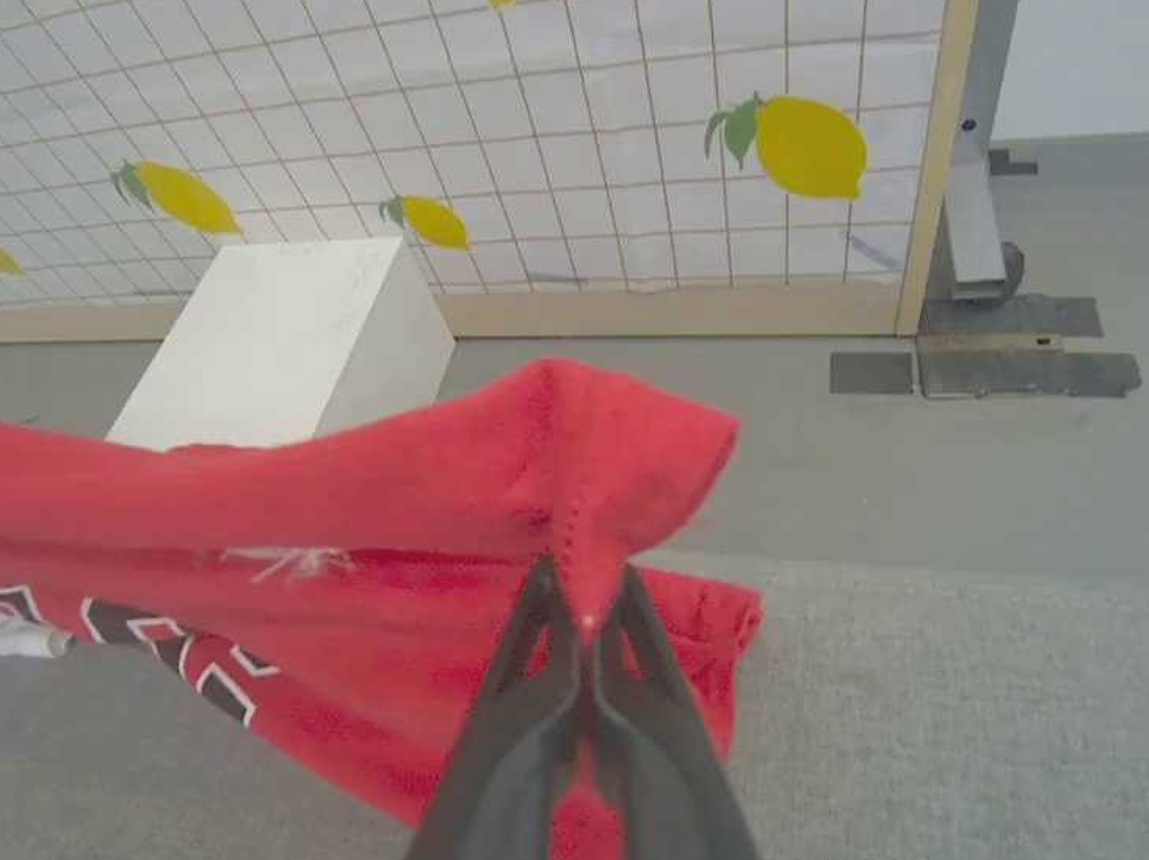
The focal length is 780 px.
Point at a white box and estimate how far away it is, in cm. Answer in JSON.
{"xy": [306, 348], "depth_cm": 70.5}
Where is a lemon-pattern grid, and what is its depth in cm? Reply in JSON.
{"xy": [612, 113], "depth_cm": 60.5}
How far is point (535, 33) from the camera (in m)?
0.56
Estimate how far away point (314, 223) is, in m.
0.77
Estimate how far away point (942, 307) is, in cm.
72.3
